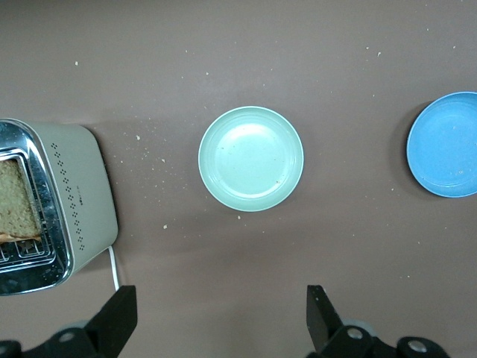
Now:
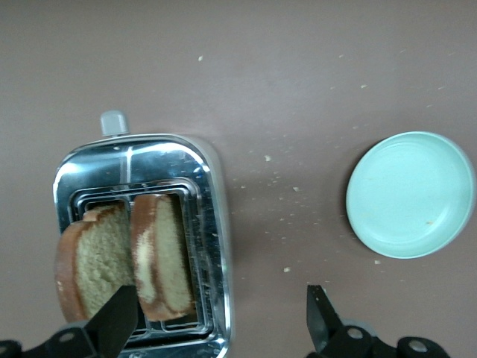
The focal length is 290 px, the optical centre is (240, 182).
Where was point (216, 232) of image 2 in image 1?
[45, 183]
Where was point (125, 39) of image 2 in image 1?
[17, 53]
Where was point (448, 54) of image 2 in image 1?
[275, 41]
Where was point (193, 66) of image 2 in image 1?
[71, 69]
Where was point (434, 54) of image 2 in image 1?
[263, 42]
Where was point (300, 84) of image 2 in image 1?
[157, 76]
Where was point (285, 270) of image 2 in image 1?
[165, 227]
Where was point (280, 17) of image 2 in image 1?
[134, 25]
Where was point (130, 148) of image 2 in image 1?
out of view
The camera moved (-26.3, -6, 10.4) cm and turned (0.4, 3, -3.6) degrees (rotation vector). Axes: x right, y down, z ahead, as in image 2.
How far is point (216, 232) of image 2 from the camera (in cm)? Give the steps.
Same point in image 1: (45, 183)
Lens distortion: small
Without the rotation = (45, 183) rotated by (-0.4, -3, 3.6) degrees = (22, 172)
Parallax in x = 22 - 216 = -194 px
Pixels from centre = 22 - 240 = -218 px
Depth = (focal length × move right - pixels from centre × move ahead) / parallax = (290 × (-26.3) - (-218) × 10.4) / (-194) = (-7627 - (-2267.2)) / (-194) = -5359.8 / (-194) = 27.6 cm
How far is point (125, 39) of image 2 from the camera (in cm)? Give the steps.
Same point in image 1: (17, 53)
Lens distortion: small
Without the rotation = (17, 53) rotated by (-0.4, -3, 3.6) degrees = (2, 35)
Parallax in x = 2 - 125 = -123 px
Pixels from centre = 2 - 240 = -238 px
Depth = (focal length × move right - pixels from centre × move ahead) / parallax = (290 × (-26.3) - (-238) × 10.4) / (-123) = (-7627 - (-2475.2)) / (-123) = -5151.8 / (-123) = 41.9 cm
